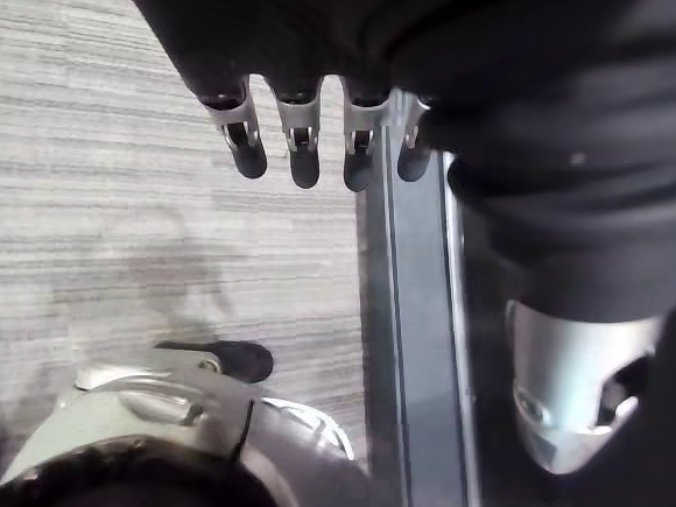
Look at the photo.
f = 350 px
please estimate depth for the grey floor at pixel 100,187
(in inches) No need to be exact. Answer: 20 in
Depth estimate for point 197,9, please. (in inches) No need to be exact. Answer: 3 in
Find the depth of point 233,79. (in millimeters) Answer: 93 mm
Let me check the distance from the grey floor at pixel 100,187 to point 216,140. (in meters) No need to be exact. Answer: 0.18 m
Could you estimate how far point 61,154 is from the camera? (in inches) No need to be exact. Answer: 20 in
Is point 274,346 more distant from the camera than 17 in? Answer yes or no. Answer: yes
